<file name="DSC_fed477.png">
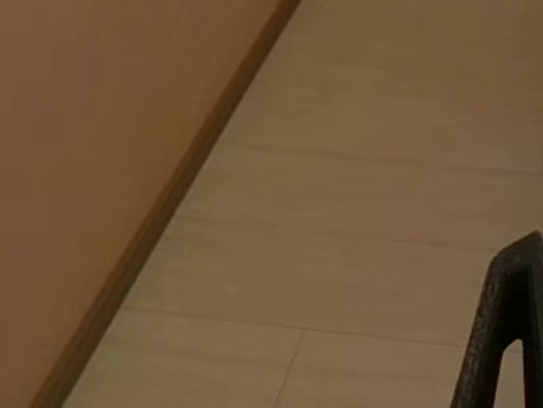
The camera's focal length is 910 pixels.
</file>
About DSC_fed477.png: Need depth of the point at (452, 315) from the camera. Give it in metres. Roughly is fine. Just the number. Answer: 1.2
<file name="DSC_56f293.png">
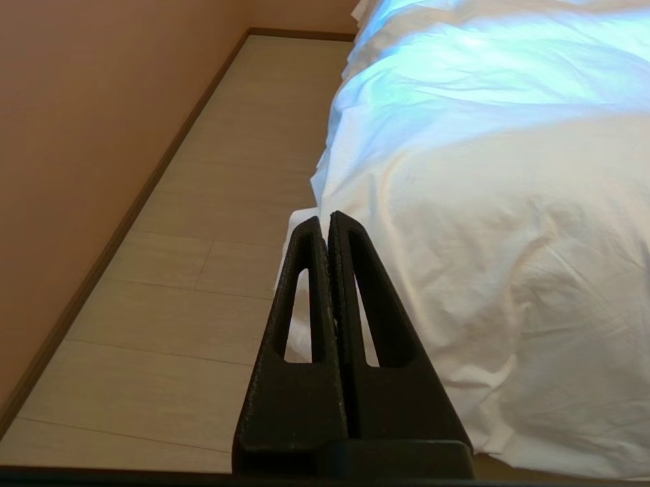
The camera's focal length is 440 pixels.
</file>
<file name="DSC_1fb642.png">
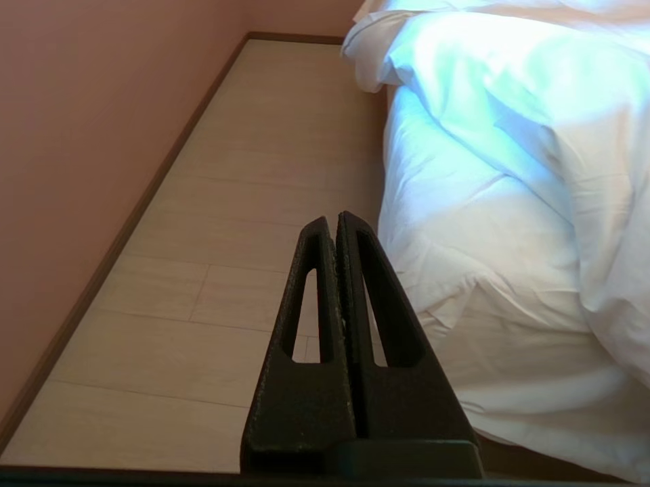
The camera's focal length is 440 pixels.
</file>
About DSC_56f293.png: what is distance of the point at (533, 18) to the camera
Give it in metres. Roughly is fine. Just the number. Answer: 0.9
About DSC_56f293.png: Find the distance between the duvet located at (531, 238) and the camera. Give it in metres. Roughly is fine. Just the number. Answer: 0.5
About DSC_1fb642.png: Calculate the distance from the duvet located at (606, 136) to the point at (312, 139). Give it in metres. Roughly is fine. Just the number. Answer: 1.3
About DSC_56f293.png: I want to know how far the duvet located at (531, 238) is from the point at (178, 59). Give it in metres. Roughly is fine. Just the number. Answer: 1.4
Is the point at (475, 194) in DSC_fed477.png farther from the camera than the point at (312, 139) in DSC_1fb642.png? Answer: nope
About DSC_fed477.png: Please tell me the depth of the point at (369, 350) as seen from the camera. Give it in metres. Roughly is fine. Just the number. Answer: 1.2
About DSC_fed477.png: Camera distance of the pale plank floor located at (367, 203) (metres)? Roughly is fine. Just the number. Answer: 1.4
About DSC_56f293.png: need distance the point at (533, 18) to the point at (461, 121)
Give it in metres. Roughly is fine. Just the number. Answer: 0.4
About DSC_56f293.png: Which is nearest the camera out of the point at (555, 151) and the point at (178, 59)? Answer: point at (555, 151)
